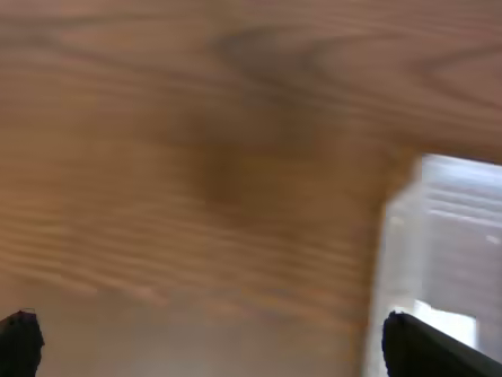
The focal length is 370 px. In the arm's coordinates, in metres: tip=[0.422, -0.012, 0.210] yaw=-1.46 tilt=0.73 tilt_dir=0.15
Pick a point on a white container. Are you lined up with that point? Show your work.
White container: at (476, 271)
Where the gripper would land if lowered vertically: (215, 315)
Offset right in the image ≈ 0.218 m
Offset up in the image ≈ 0.036 m
Image right, in the arm's axes = (cos(yaw), sin(yaw)) = (cos(-1.46), sin(-1.46)) = (0.111, -0.994)
Image up, in the arm's axes = (-sin(yaw), cos(yaw)) = (0.994, 0.111)
Move = offset right × image right + offset up × image up = 0.218 × (0.111, -0.994) + 0.036 × (0.994, 0.111) = (0.060, -0.213) m
Target = tip + move = (0.422, -0.012) + (0.060, -0.213) = (0.482, -0.225) m
Distance to move = √(0.060² + (-0.213)²) = 0.221 m
Lined up (within 0.02 m)? 0.221 ≥ 0.02, so no
